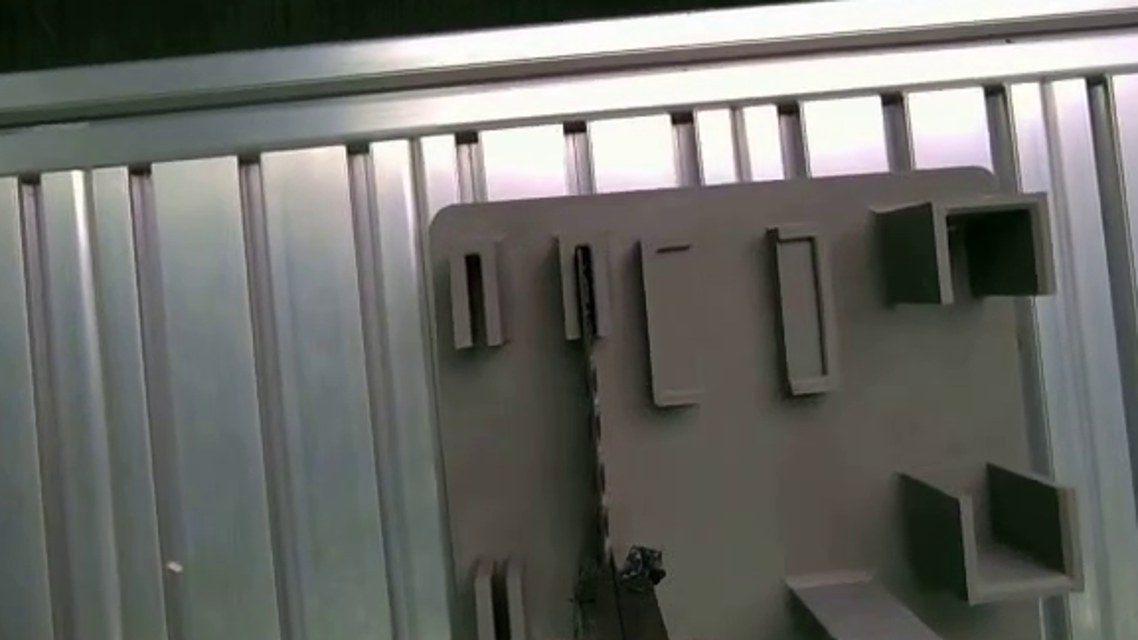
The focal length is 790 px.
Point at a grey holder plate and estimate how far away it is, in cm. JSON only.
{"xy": [781, 401], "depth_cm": 27.8}
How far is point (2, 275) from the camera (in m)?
0.277
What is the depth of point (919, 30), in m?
0.291
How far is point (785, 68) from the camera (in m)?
0.289
